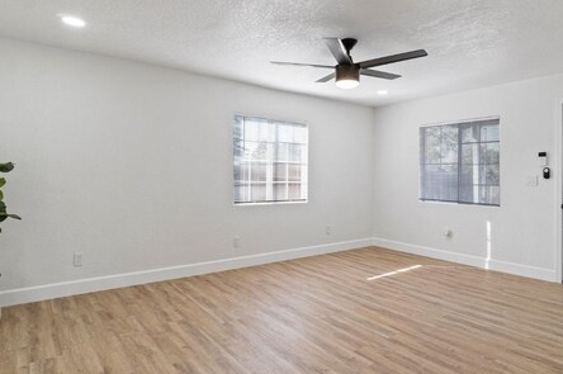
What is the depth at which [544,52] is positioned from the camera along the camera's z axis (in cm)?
364

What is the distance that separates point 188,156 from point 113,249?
1423mm

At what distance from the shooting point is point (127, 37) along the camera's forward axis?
3620 millimetres

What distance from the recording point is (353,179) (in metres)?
6.60

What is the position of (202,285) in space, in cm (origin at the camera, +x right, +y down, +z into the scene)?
(-94, 119, 445)

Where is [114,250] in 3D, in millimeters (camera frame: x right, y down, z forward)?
(-1929, 734, 4367)

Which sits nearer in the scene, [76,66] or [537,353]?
[537,353]

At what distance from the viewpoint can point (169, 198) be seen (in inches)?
185

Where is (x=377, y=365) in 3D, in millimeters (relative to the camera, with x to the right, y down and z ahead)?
(686, 1265, 2543)

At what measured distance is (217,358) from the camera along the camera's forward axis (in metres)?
2.72

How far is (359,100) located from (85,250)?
15.4 feet

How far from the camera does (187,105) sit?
4796mm

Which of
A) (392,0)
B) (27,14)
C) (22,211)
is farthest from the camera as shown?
(22,211)

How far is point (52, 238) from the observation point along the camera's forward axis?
4020 millimetres

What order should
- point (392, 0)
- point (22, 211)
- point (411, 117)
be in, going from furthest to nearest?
point (411, 117)
point (22, 211)
point (392, 0)

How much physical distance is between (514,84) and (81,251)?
5911 millimetres

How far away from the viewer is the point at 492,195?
5.11 meters

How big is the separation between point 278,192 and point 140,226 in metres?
2.10

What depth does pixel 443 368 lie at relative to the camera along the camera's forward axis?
2.48m

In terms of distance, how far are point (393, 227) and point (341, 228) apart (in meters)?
0.97

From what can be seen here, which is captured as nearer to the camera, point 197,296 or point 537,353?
point 537,353

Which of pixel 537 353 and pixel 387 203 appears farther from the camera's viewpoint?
pixel 387 203

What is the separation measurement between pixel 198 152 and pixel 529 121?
4514mm
